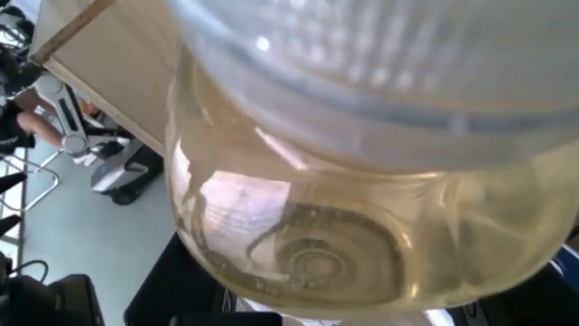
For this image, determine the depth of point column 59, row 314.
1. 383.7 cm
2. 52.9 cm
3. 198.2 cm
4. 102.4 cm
2.
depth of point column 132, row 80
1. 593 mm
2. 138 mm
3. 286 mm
1.
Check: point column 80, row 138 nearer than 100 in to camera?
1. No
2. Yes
2.
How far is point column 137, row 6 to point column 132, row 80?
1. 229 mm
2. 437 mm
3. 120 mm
3.
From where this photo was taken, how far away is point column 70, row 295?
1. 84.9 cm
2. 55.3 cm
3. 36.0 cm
2.
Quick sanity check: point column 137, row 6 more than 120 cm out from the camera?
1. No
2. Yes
1.
